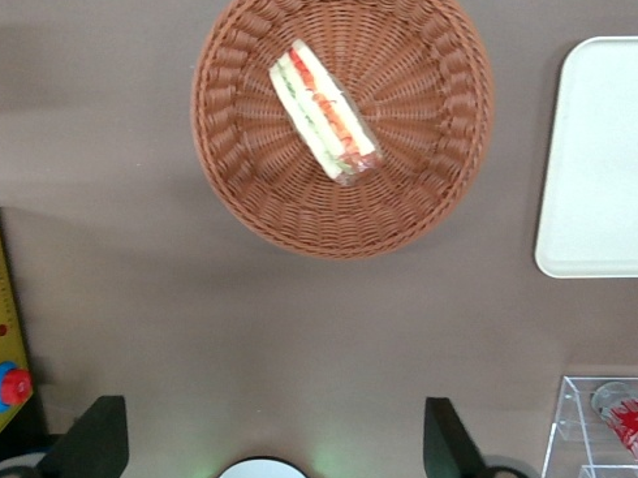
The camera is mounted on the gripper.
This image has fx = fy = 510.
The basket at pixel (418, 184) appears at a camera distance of 0.550 m.
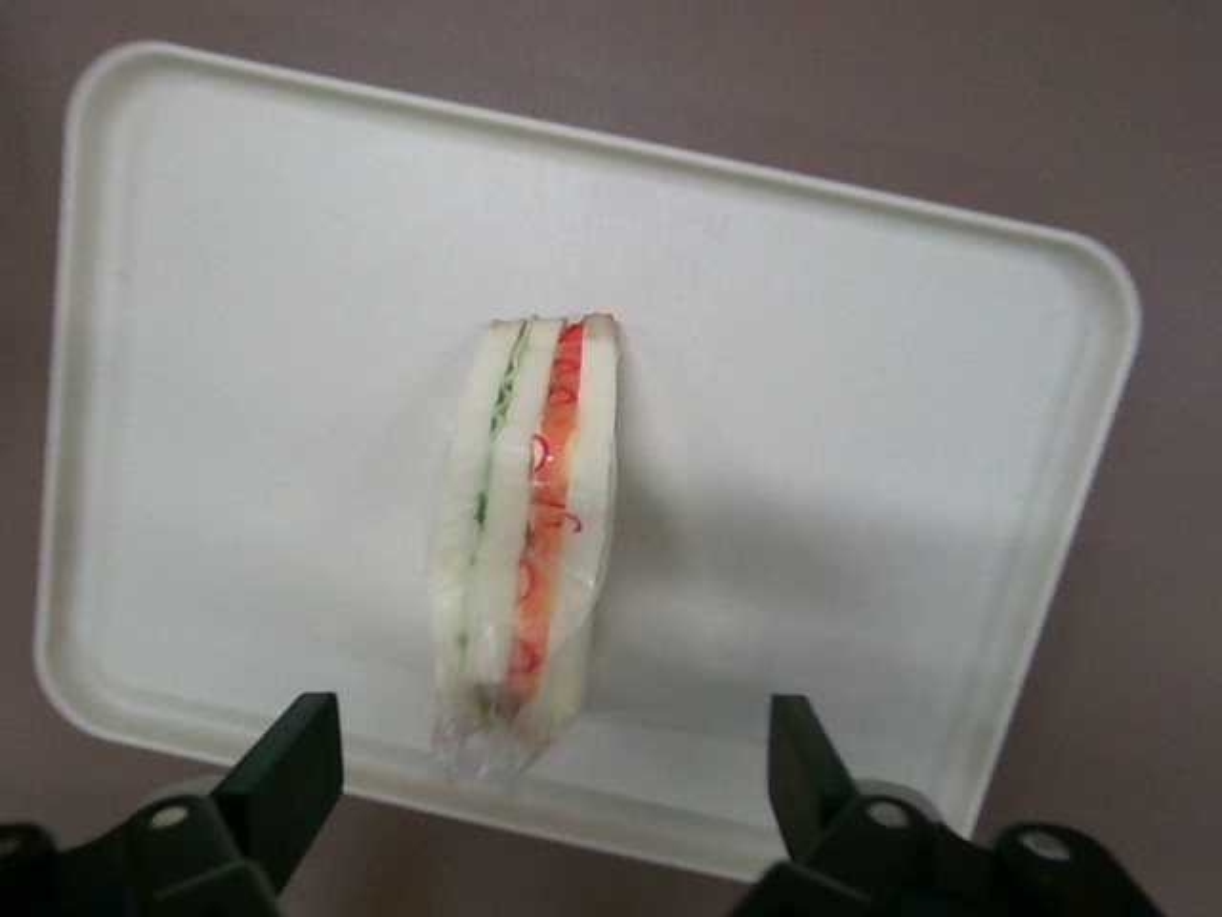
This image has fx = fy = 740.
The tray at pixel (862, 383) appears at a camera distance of 0.268 m.
